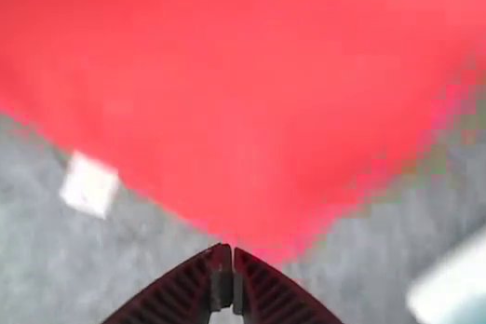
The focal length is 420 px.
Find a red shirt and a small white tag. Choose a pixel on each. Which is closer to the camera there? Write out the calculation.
Red shirt: pixel (233, 87), depth ≈ 16.5 cm
Small white tag: pixel (90, 189), depth ≈ 18.5 cm
Depths: 16.5 < 18.5
Closer: red shirt
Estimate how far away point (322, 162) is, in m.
0.178
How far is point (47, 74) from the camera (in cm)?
16.3
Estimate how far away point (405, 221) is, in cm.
19.0
